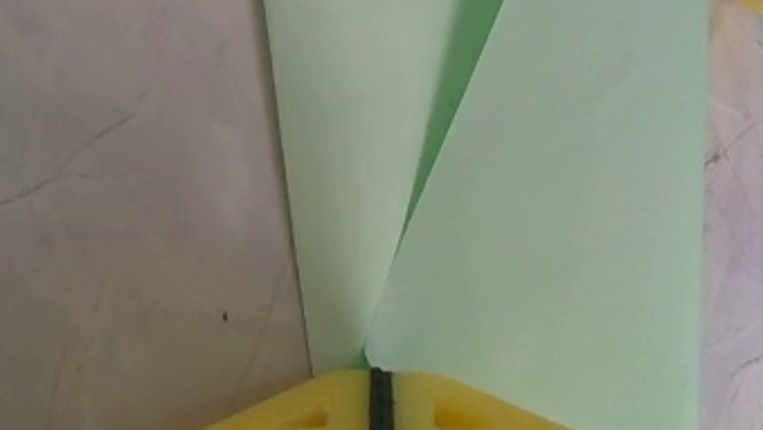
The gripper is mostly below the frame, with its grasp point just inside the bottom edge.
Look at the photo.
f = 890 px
What distance separates the thin pale green paper sheet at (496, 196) from the camera?
Answer:
approx. 0.099m
What lateral offset separates the thin pale green paper sheet from the gripper's fingertips?
Answer:
0.013m to the right
Q: Based on the wrist camera image, which vertical direction must the end effector shift to point directly at the thin pale green paper sheet?
Answer:
up
